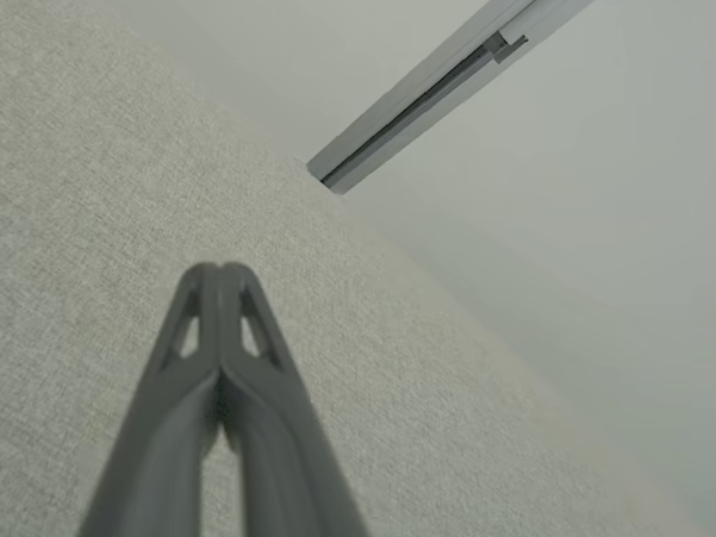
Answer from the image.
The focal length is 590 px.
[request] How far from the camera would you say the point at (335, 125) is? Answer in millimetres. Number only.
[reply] 677
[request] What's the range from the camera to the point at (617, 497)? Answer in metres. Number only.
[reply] 0.463
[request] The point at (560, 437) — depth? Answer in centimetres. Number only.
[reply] 44.5
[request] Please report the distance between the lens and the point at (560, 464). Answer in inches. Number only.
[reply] 16.3
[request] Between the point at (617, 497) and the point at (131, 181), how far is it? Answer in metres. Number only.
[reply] 0.408
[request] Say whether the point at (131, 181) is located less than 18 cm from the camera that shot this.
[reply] no
